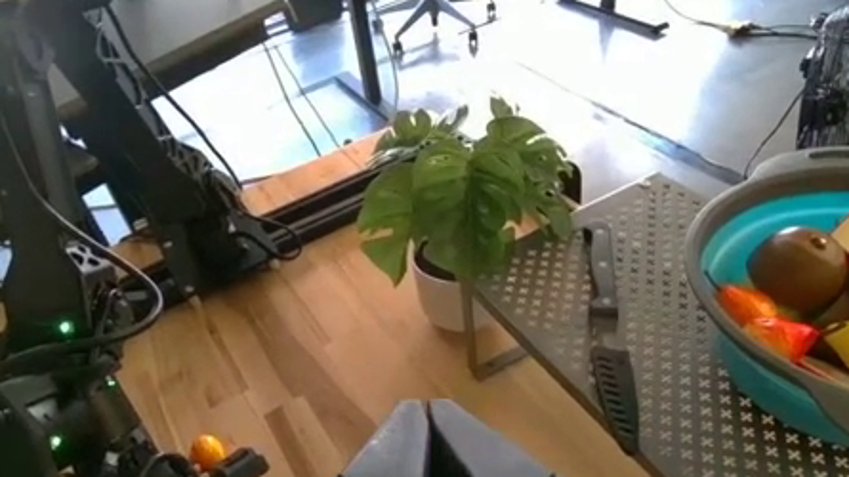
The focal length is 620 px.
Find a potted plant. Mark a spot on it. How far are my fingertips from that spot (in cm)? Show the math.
Where the fingertips would meet: pixel (433, 419), depth ~ 10.9 cm
Potted plant: pixel (462, 189), depth ~ 47.5 cm
Forward = object depth - fingertip depth = 47.5 - 10.9 = 36.6 cm
Right of the fingertips ~ 5.8 cm
Down from the fingertips ~ -11.3 cm
Distance = sqrt(forward**2 + right**2 + down**2) = sqrt(36.6**2 + 5.8**2 + (-11.3)**2) = 38.7 cm
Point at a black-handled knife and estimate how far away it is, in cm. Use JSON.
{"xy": [611, 353], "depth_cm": 41.0}
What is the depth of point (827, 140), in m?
1.680
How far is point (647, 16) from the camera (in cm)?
301.0
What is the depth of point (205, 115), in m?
3.086
